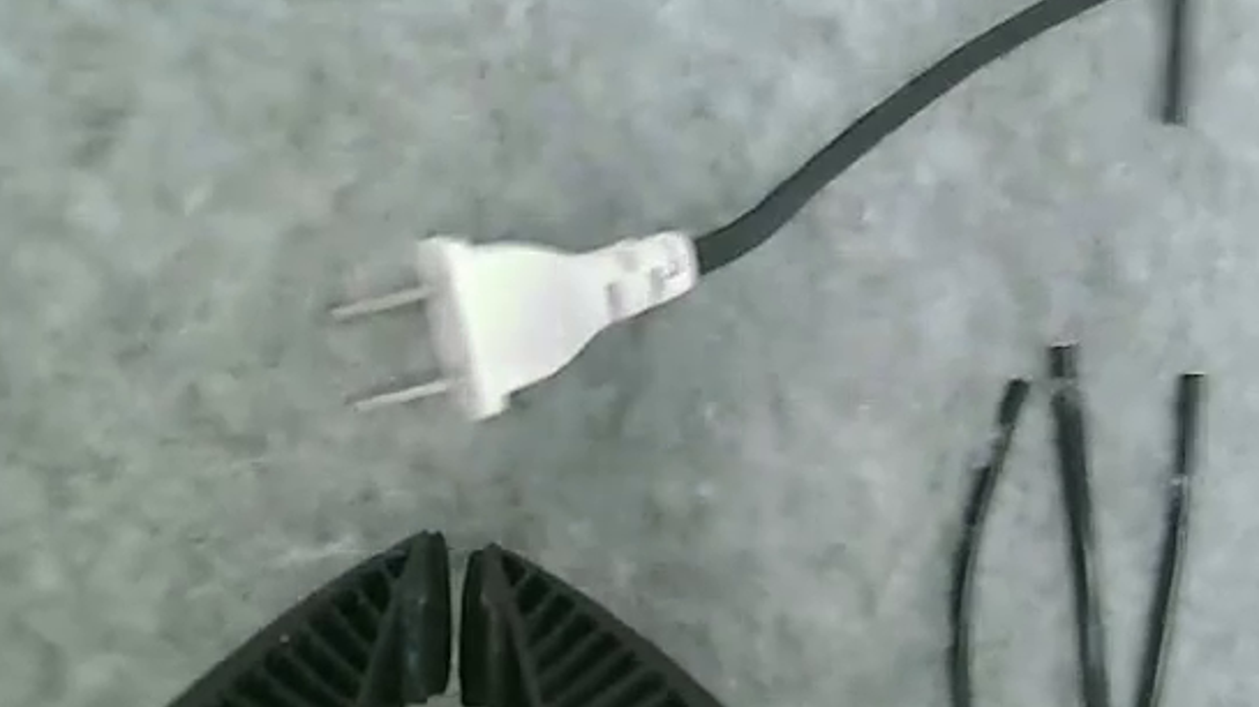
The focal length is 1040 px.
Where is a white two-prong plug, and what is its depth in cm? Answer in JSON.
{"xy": [511, 308], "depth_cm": 14.9}
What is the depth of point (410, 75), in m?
0.145
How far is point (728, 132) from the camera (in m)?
0.172
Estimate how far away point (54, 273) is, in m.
0.125
